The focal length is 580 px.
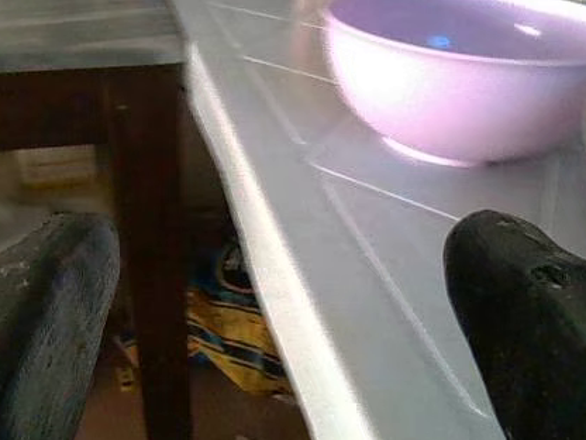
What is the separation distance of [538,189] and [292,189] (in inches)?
4.26

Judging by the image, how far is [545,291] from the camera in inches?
2.93

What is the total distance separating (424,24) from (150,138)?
0.24 m

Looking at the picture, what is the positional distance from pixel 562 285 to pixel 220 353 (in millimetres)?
832

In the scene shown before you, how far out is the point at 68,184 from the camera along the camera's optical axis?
0.95 meters

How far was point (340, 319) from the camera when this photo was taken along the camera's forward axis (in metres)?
0.18

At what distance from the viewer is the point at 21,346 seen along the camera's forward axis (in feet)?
0.20

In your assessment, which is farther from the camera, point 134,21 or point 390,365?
point 134,21

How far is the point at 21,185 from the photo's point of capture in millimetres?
930

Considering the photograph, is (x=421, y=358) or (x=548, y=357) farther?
(x=421, y=358)

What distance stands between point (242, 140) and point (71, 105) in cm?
20.6

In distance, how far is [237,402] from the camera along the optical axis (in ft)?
3.20

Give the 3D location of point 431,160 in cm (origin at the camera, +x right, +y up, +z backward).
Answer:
(6.4, 2.8, -27.3)

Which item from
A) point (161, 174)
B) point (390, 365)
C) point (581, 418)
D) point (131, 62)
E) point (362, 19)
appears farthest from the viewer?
point (161, 174)

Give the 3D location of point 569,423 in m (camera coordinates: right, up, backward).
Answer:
(0.032, -0.023, -0.069)

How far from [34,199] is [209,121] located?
0.68 m

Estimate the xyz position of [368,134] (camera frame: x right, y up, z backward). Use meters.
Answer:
(0.038, 0.044, -0.296)

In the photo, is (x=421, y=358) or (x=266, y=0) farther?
(x=266, y=0)

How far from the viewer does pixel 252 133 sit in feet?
0.96

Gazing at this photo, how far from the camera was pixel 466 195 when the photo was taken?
0.824 feet

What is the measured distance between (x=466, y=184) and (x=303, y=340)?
0.377 ft

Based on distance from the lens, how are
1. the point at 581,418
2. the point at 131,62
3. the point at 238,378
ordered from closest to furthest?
the point at 581,418
the point at 131,62
the point at 238,378

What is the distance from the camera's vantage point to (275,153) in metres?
0.28
